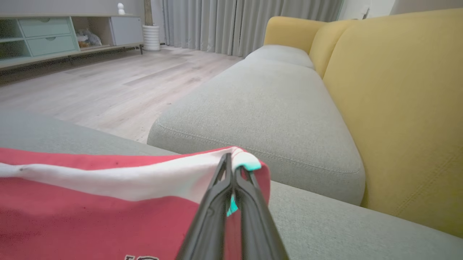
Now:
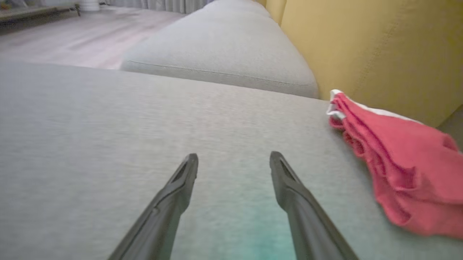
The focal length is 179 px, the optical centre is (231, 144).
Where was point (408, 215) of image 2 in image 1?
out of view
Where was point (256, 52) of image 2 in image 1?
[291, 124]
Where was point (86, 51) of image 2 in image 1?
[139, 87]
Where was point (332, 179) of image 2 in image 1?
out of view
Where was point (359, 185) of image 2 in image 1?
out of view
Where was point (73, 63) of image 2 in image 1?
[125, 98]
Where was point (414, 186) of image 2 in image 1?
out of view
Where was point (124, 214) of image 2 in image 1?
out of view
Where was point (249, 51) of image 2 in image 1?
[283, 122]
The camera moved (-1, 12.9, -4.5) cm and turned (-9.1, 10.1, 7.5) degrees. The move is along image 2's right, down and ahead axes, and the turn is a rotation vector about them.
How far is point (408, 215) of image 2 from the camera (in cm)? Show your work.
In image 1: out of view, so can't triangulate
Depth by eye: about 12.9 cm
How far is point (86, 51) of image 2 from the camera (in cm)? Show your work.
In image 1: (139, 87)
Lens distortion: too large to triangulate
Depth by eye: about 136.4 cm
